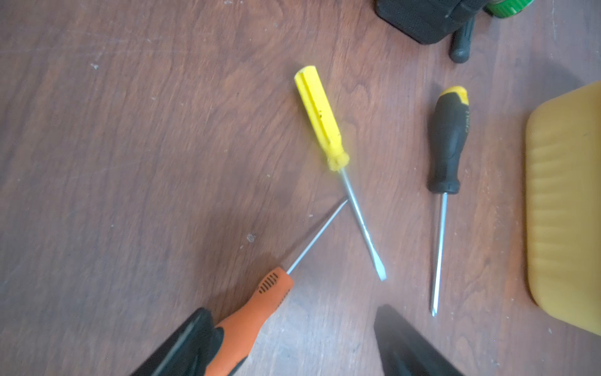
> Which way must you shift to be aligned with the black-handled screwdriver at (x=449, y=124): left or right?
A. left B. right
B
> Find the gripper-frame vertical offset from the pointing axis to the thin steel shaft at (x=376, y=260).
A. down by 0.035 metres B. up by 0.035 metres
A
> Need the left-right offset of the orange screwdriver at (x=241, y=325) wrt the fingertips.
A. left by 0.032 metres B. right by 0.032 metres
A
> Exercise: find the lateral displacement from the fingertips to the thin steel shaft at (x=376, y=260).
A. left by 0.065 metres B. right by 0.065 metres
B
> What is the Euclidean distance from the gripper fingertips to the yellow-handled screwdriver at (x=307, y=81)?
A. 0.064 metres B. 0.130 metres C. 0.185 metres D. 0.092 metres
B
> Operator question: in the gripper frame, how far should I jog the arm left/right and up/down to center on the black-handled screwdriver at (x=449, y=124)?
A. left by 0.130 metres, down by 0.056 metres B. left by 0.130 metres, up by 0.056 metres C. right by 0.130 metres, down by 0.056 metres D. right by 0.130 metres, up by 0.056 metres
D
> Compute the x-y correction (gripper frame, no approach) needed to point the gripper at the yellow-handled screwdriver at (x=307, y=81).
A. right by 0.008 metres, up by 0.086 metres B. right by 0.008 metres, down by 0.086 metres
A
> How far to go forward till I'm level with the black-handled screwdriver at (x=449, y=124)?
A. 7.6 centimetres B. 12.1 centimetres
B
